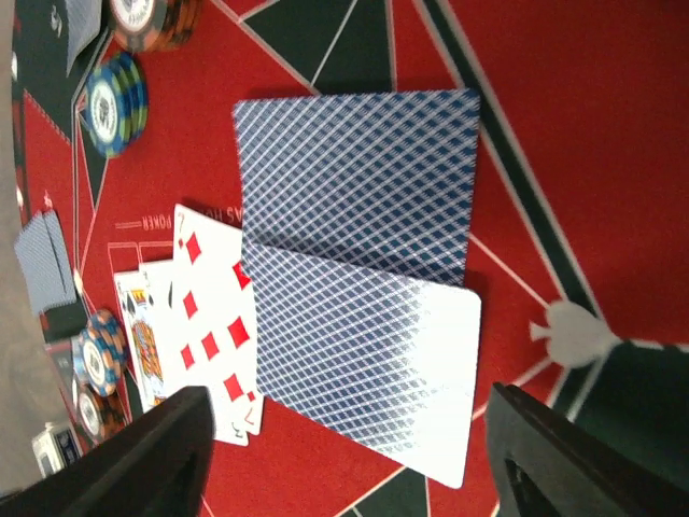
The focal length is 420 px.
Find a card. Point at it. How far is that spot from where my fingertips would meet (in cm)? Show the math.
Where the fingertips would meet: pixel (349, 410), depth ≈ 9.5 cm
Card: pixel (213, 309), depth ≈ 17.6 cm
Ahead = object depth - fingertip depth = 17.6 - 9.5 = 8.1 cm
Right of the fingertips ≈ -5.6 cm
Down from the fingertips ≈ -1.3 cm
Total distance = sqrt(ahead^2 + right^2 + down^2) = sqrt(8.1^2 + (-5.6)^2 + (-1.3)^2) = 9.9 cm
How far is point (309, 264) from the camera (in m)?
0.135
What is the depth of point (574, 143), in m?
0.088
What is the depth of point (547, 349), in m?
0.099
